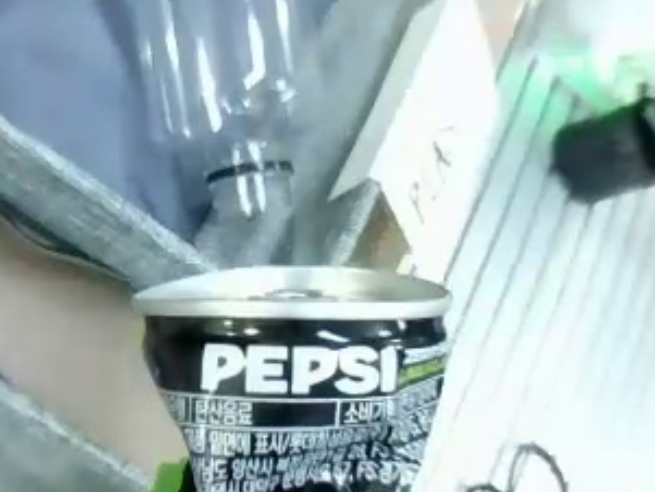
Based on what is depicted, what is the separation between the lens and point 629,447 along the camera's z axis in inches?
28.56

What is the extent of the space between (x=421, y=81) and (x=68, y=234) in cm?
17.4

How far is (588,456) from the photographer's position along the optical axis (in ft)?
2.267

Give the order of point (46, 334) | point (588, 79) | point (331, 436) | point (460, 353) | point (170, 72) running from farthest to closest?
point (588, 79), point (460, 353), point (170, 72), point (46, 334), point (331, 436)

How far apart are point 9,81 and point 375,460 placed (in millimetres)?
291

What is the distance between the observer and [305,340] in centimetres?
12.0

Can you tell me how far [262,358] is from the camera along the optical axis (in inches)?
4.75

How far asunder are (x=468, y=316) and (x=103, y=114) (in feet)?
1.247

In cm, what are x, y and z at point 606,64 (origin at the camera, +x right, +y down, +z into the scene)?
(27.7, -18.3, 74.1)

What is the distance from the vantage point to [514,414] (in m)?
0.651

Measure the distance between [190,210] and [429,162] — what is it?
0.384 ft

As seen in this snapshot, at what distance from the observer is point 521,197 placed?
2.295ft

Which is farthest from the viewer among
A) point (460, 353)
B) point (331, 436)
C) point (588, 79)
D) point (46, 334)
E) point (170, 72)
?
point (588, 79)

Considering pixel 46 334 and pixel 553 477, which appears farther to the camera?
pixel 553 477

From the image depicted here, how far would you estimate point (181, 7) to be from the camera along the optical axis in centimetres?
39.6

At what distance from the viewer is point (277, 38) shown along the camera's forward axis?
420 mm

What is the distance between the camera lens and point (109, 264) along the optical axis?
32.0cm

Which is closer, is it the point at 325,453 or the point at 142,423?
the point at 325,453

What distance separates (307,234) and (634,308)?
51.5 centimetres

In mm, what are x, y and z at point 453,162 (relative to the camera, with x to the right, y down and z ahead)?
(64, -43, 398)

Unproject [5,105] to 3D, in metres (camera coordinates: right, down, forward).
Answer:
(-0.147, -0.068, 0.342)

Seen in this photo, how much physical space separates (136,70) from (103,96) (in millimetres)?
23

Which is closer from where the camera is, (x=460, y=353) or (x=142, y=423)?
(x=142, y=423)
